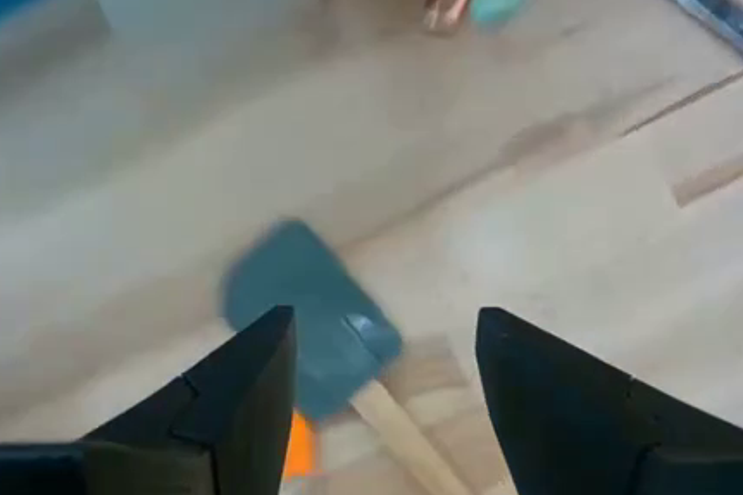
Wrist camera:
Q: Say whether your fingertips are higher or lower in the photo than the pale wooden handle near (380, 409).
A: In the photo, the fingertips appear higher than the pale wooden handle near (380, 409).
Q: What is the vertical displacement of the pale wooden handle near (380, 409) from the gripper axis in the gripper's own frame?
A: Jog 122 mm down.
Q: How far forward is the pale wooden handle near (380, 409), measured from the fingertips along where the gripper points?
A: 135 mm more.
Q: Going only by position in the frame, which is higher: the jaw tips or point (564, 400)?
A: The jaw tips are higher in the frame.
